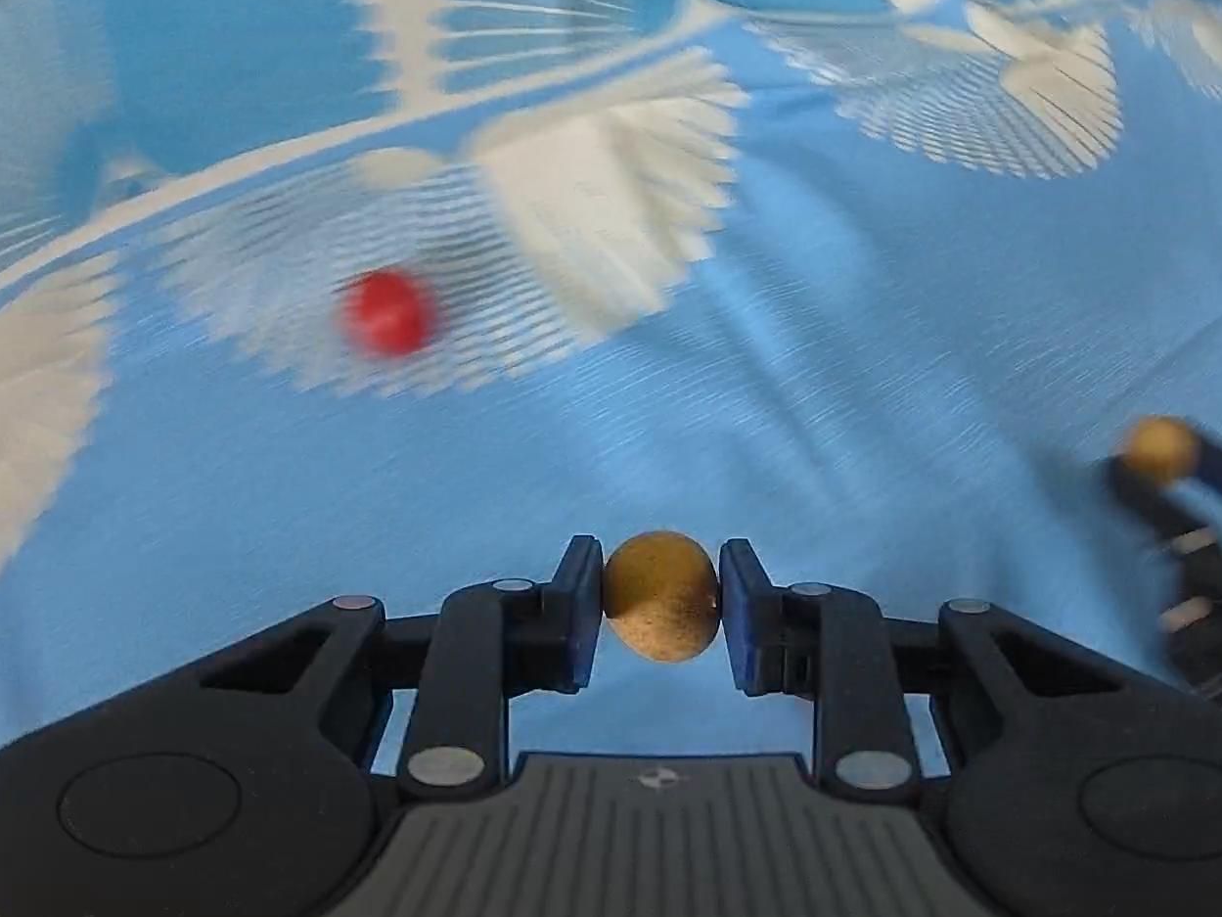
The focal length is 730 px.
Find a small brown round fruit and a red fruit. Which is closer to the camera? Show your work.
Small brown round fruit: pixel (661, 612), depth: about 13.0 cm
Red fruit: pixel (389, 313), depth: about 23.4 cm
Compare the depths: 13.0 < 23.4
Closer to the camera: small brown round fruit
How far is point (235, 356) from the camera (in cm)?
23.9
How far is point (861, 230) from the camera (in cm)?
28.4
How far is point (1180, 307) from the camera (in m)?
0.29
